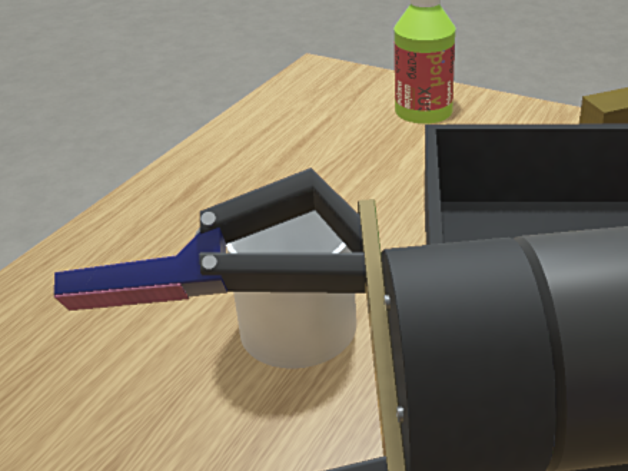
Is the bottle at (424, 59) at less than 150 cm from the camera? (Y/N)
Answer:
Y
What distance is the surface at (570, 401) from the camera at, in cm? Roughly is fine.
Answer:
Approx. 22 cm
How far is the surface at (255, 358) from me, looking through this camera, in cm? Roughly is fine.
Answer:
Approx. 56 cm
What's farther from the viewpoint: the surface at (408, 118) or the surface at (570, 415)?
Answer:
The surface at (408, 118)
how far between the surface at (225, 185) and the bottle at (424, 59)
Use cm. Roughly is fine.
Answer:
Approx. 23 cm
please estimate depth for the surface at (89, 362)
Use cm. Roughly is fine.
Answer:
Approx. 57 cm
